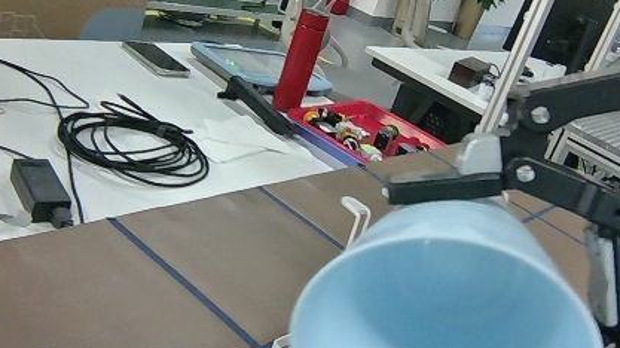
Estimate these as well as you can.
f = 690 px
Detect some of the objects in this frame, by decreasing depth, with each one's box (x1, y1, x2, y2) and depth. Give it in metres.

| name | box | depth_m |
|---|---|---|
| red tray | [287, 101, 445, 164] | 1.564 |
| smartphone | [122, 42, 190, 77] | 1.465 |
| red cylinder | [272, 9, 329, 112] | 1.407 |
| coiled black cable | [58, 95, 210, 187] | 1.077 |
| black power adapter | [10, 159, 73, 228] | 0.853 |

